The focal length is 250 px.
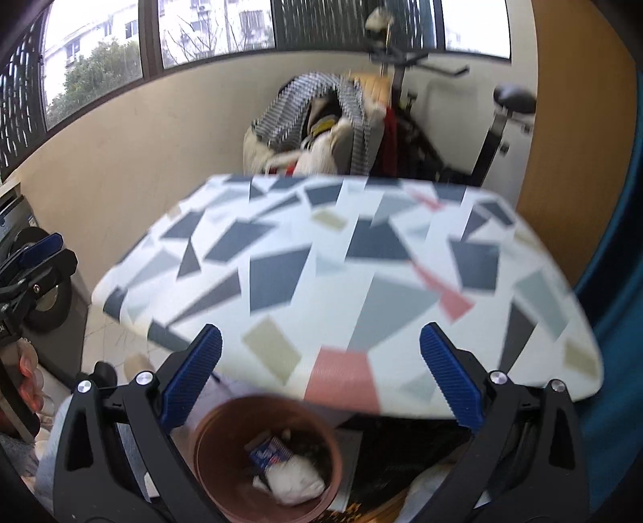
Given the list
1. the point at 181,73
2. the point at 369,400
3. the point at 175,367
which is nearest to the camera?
the point at 175,367

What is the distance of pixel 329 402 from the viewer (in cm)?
22.0

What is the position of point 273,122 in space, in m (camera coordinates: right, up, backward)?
(-0.215, 0.602, -0.973)

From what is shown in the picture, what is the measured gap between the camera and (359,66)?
1216 mm

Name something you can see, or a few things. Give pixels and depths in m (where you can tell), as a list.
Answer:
- small blue box (269, 453): 0.399 m
- patterned tabletop (322, 241): 0.432 m
- washing machine (59, 342)
- brown round bin (217, 491)

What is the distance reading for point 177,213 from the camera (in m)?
0.587

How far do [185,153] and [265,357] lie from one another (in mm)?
1160

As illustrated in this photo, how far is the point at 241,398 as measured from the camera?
38.3 centimetres

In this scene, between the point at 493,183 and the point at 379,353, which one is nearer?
the point at 379,353

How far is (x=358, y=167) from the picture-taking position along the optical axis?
876mm

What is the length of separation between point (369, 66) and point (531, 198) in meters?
1.350

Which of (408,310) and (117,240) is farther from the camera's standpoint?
(117,240)

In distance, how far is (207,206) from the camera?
59.2 centimetres

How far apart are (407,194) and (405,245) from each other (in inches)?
8.32

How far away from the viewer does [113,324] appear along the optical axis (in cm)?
88.8

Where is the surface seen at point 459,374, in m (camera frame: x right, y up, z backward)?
(0.050, -0.042, -0.073)

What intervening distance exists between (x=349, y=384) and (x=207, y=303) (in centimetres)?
23.0

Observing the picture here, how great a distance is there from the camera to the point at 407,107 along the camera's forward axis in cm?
104.3
